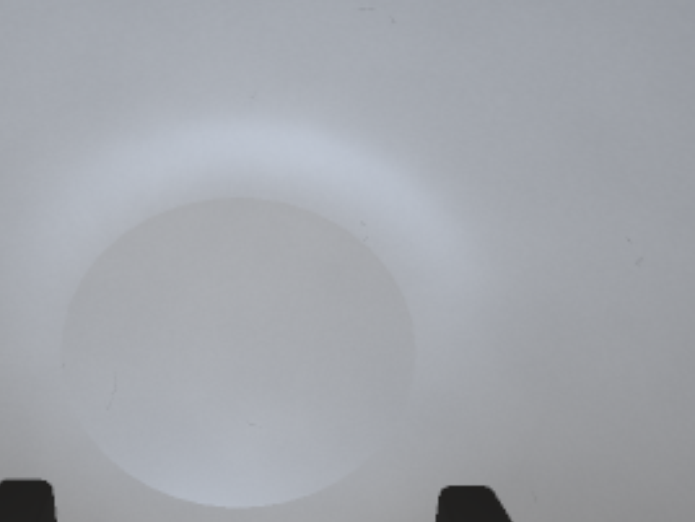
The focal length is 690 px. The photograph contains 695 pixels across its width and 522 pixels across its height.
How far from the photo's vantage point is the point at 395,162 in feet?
0.35

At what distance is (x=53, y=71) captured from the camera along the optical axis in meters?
0.08

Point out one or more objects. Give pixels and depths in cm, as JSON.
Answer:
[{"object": "bowl", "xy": [229, 302], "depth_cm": 11.4}]

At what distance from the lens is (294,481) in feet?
0.42

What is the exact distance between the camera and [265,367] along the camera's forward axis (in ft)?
0.39
